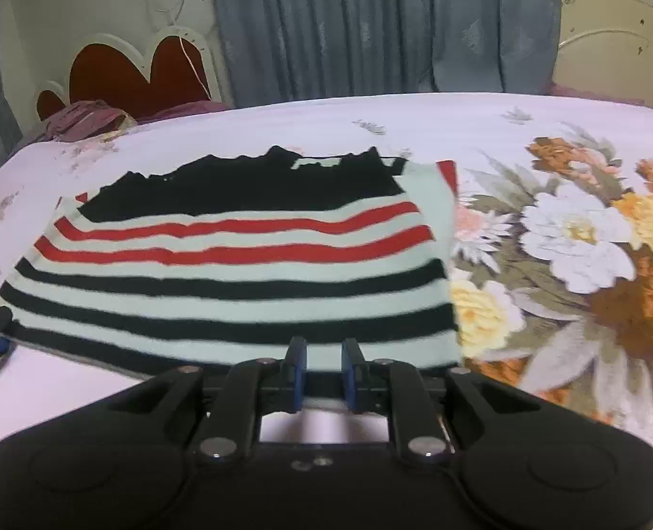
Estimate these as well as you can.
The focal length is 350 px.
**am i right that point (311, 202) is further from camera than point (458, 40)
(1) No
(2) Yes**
1

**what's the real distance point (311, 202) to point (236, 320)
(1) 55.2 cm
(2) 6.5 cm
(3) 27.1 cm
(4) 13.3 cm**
4

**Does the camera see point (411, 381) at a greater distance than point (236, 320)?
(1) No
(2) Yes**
1

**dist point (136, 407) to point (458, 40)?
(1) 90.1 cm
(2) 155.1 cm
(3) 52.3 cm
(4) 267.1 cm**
2

